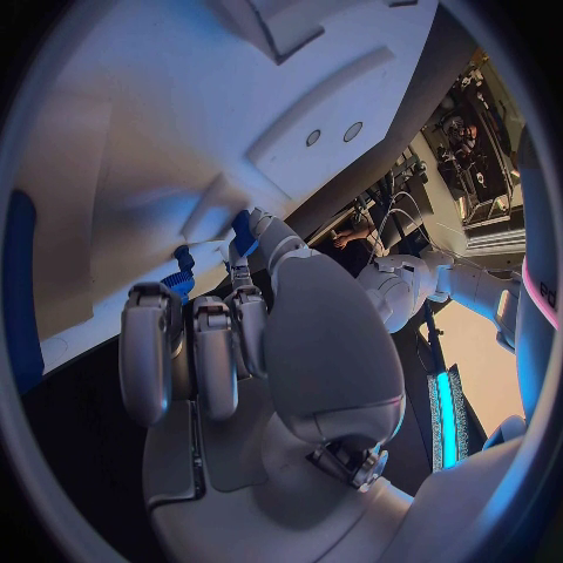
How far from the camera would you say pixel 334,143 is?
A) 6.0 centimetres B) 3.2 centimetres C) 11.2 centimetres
C
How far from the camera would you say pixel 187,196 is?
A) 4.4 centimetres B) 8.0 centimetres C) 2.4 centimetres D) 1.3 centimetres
B
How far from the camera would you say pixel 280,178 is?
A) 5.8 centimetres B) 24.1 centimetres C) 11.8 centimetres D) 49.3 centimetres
C
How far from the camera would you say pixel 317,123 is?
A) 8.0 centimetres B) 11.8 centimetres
A
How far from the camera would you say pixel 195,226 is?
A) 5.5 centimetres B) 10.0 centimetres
B
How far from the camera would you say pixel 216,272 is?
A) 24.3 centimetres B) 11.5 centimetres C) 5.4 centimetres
A
